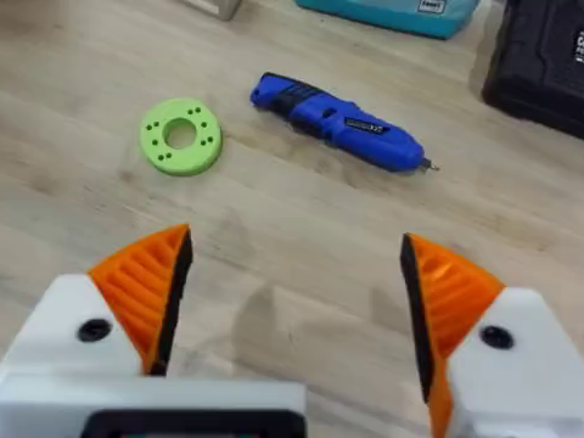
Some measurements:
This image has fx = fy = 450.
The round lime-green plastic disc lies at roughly 48.9 centimetres from the camera.
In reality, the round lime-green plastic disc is 8.8 centimetres wide.
